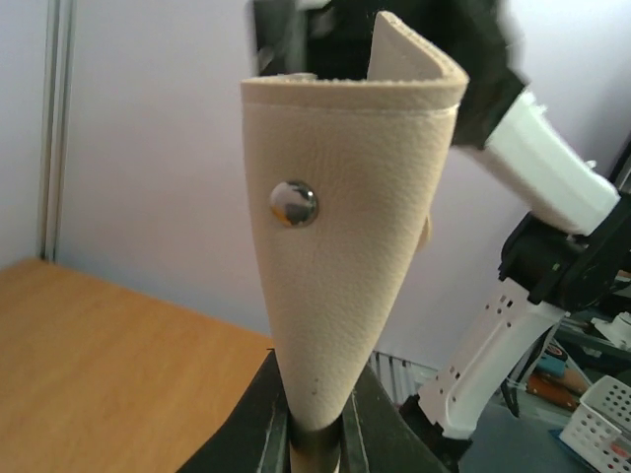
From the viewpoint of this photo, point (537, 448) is 0.683m away.
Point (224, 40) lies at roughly 0.654m from the camera.
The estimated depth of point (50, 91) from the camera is 0.696m.
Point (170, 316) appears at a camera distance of 0.740m.
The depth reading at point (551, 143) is 0.314m.
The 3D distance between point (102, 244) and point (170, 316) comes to 0.226m.
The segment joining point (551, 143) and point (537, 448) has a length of 0.625m.
